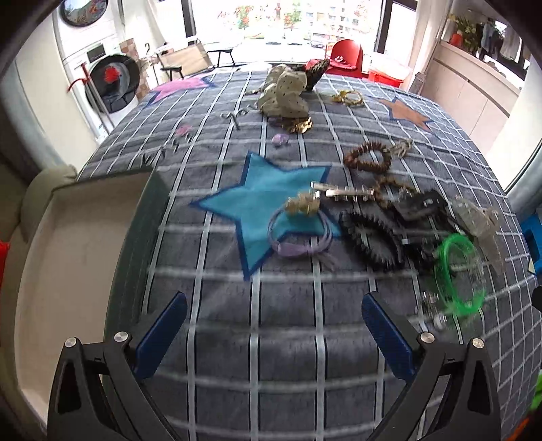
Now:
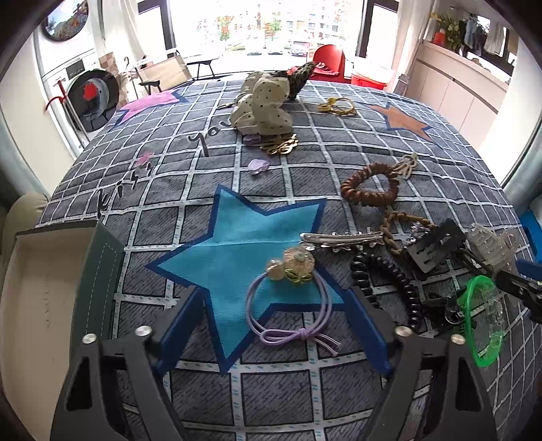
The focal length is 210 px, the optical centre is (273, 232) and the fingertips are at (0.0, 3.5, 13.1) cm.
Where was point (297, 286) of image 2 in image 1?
[306, 219]
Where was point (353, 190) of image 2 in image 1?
[352, 159]
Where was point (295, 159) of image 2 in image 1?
[309, 136]
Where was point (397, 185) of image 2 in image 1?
[390, 160]
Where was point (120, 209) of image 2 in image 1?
[165, 165]
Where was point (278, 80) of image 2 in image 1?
[297, 74]
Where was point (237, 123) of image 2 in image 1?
[264, 107]
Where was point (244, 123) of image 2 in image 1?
[269, 107]
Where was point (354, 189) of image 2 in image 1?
[353, 159]
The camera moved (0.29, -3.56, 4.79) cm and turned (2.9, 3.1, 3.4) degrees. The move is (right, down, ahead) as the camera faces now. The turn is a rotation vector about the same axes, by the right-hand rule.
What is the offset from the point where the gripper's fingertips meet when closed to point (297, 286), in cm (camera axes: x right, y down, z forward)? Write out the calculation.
Match in image 1: (306, 219)
Lens distortion: small
Corrected for the turn = (306, 219) rotated by (-2.9, -3.1, -3.4) degrees = (294, 228)
Shift in y = 228 - 286 = -58 px
Pixels from centre = 228 - 232 = -4 px
Depth = (focal length · move down - pixels from centre · move ahead) / shift = (210 · (-3.56) - (-4) · 4.79) / (-58) = (-747.6 - (-19.16)) / (-58) = -728.44 / (-58) = 12.6 cm
Right of the camera ≈ 1.5 cm
Down from the camera ≈ 3.4 cm
Offset = (right, down, depth) - fingertips = (1.5, 3.4, 12.6) - (0.0, 3.5, 13.1) = (1.5, -0.1, -0.5) cm
Between the fingers? yes
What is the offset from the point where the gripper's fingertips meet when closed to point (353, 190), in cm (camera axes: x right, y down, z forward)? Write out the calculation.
Match in image 1: (352, 159)
Lens distortion: too large to triangulate
Depth ≈ 15.2 cm
Right of the camera ≈ 6.2 cm
Down from the camera ≈ -3.2 cm
Offset = (right, down, depth) - fingertips = (6.2, -3.2, 15.2) - (0.0, 3.5, 13.1) = (6.2, -6.7, 2.1) cm
Between the fingers? no
